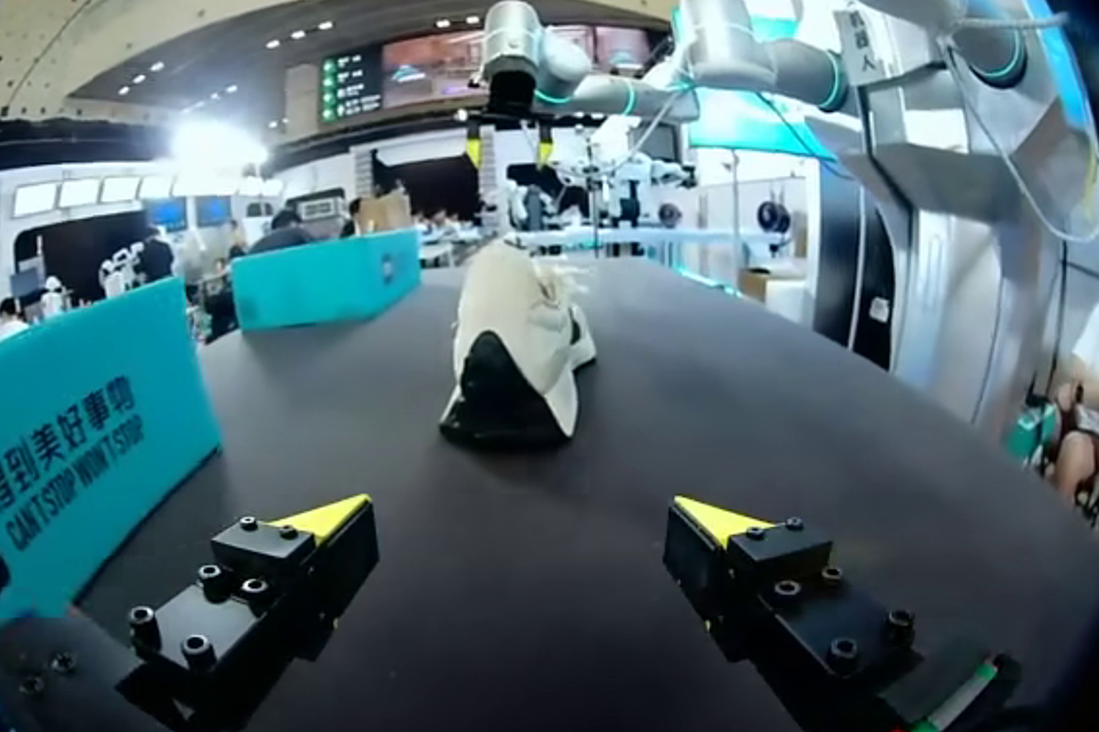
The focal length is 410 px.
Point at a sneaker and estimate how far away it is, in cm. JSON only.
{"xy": [524, 337], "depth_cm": 24.6}
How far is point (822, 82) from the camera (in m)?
0.443
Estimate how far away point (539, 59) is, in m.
0.585
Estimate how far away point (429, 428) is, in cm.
29.6
